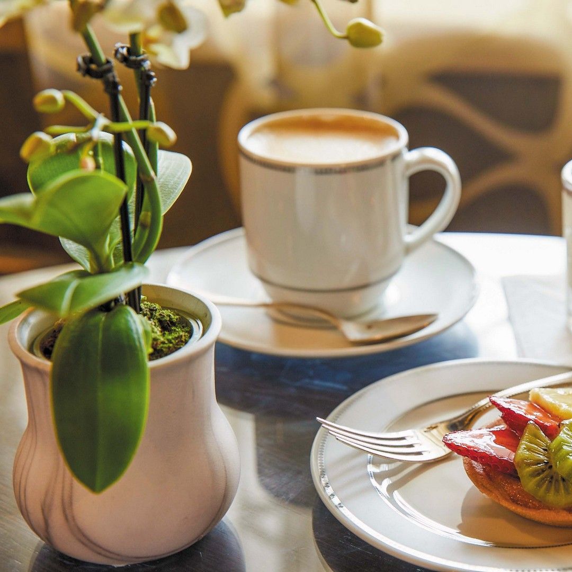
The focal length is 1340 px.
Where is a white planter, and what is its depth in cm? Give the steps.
Position in the image: (158, 468)
Endpoints: (68, 553), (220, 314)
Apparent span = sqrt((220 - 68)^2 + (553 - 314)^2) = 283 px
Actual span: about 10.2 cm
Distance from the camera = focal length * actual span / apparent span = 1340 * 10.2 / 283 = 48.3 cm
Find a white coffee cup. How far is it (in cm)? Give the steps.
Position in the image: (332, 205)
Endpoints: (300, 303), (365, 112)
Apparent span = sqrt((365 - 300)^2 + (303 - 112)^2) = 202 px
Actual span: about 9.8 cm
Distance from the camera = focal length * actual span / apparent span = 1340 * 9.8 / 202 = 65.0 cm
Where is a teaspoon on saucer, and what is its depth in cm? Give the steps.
Position in the image: (342, 323)
Endpoints: (200, 292), (429, 323)
Apparent span = sqrt((429 - 200)^2 + (323 - 292)^2) = 231 px
Actual span: about 11.1 cm
Distance from the camera = focal length * actual span / apparent span = 1340 * 11.1 / 231 = 64.4 cm
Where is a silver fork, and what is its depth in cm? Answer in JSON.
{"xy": [434, 434], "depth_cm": 55.1}
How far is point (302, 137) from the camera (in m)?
0.692
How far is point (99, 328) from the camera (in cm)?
45.7
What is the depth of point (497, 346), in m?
0.651
